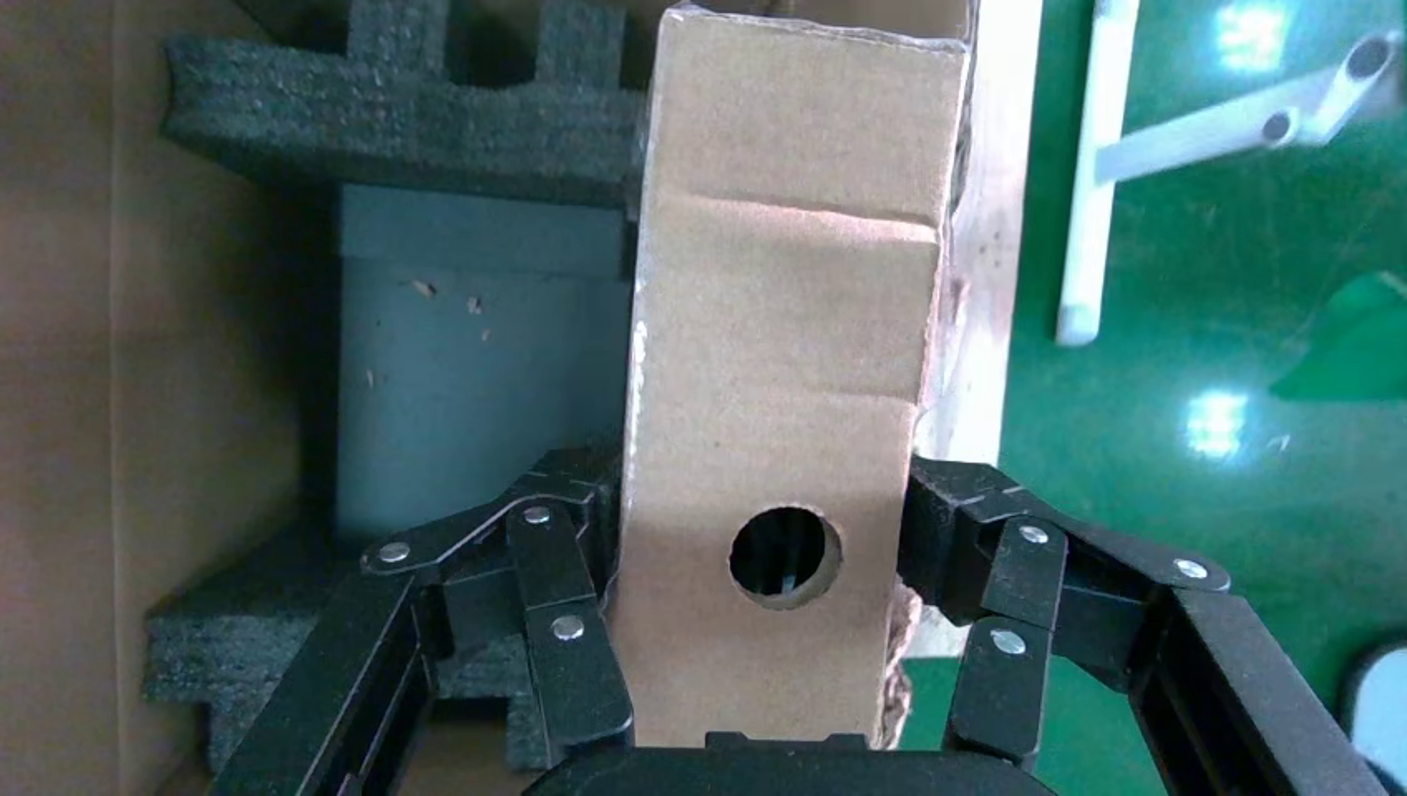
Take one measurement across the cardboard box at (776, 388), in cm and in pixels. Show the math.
Physical span ≈ 5.0 cm
Edge pixels: (632, 370), (917, 407)
Apparent span = √((917 − 632)² + (407 − 370)²) = 287 px
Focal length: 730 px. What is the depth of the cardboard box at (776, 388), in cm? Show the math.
Distance = focal length × physical span ÷ apparent span = 730 × 5.0 ÷ 287 = 12.7 cm
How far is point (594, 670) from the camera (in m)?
0.082
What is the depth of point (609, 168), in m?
0.326
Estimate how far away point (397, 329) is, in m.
0.409
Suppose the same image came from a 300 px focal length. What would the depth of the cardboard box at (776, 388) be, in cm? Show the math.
Distance = focal length × physical span ÷ apparent span = 300 × 5.0 ÷ 287 = 5.2 cm
